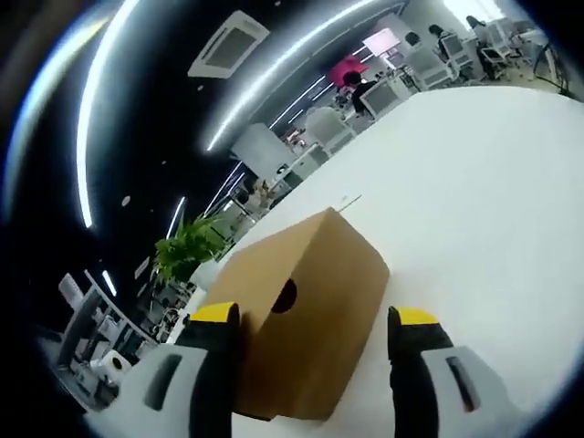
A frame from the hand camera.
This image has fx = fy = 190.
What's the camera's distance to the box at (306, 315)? Close to 107mm.
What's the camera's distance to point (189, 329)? Close to 68mm.
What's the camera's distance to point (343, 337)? Close to 119mm.
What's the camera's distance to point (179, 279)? Close to 628mm.
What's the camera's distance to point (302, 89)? Close to 4374mm.
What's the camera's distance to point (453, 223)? Close to 146mm.
